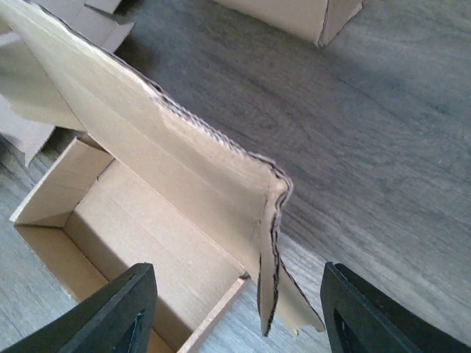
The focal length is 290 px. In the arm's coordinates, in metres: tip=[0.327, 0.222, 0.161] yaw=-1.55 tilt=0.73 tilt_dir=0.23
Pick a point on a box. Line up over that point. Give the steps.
Box: at (316, 21)
Where the gripper would land: (271, 266)
Offset right in the picture ≈ 0.047 m
Offset up in the picture ≈ 0.200 m
Picture right, in the arm's axes = (cos(yaw), sin(yaw)) = (cos(-1.55), sin(-1.55)) = (0.021, -1.000)
Picture up, in the arm's axes = (-sin(yaw), cos(yaw)) = (1.000, 0.021)
Move = offset right × picture right + offset up × picture up = 0.047 × (0.021, -1.000) + 0.200 × (1.000, 0.021) = (0.201, -0.043) m
Goal = tip + move = (0.327, 0.222) + (0.201, -0.043) = (0.528, 0.179) m
Length of the move = √(0.201² + (-0.043)²) = 0.206 m
Lined up before the move (within 0.02 m)? 0.206 ≥ 0.02, so no
